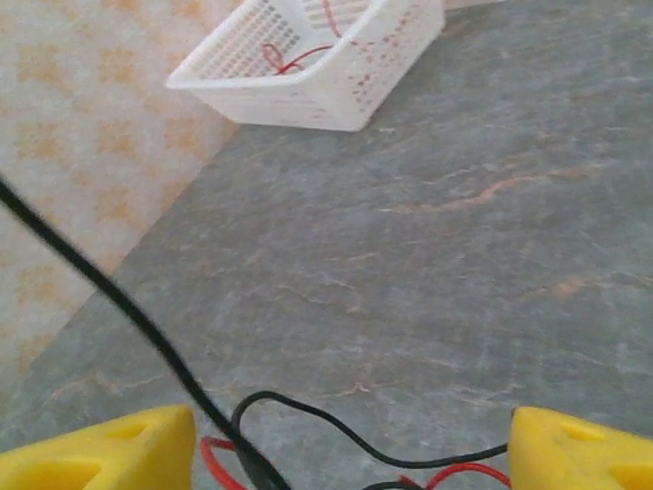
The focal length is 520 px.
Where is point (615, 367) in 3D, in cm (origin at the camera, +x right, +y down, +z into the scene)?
(15.5, 6.6, 27.0)

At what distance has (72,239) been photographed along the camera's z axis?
0.713m

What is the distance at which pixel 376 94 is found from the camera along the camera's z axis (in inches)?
21.76

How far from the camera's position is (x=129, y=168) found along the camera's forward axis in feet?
2.438

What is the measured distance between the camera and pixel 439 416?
12.17 inches

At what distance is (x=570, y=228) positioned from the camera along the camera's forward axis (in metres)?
0.340

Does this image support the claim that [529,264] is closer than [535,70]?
Yes

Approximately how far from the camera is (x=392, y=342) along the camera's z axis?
0.362 meters

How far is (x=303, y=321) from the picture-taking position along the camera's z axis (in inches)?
16.75

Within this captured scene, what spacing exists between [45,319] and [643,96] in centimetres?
73.4

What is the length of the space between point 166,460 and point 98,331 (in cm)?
56.9

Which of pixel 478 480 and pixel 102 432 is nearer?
pixel 102 432

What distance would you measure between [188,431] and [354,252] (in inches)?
13.98

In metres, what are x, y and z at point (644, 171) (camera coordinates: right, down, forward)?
(0.214, -0.050, 0.335)

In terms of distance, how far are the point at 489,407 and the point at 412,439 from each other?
0.164ft

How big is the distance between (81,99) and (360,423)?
57.7 centimetres

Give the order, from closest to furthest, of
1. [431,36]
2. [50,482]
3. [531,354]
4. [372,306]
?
[50,482]
[531,354]
[372,306]
[431,36]

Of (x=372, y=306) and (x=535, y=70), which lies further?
(x=535, y=70)

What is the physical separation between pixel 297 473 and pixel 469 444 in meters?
0.117

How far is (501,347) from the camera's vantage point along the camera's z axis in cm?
31.5

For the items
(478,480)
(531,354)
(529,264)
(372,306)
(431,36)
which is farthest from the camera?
(431,36)

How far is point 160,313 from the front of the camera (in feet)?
1.808

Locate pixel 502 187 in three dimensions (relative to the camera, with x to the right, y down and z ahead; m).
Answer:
(0.138, -0.045, 0.397)
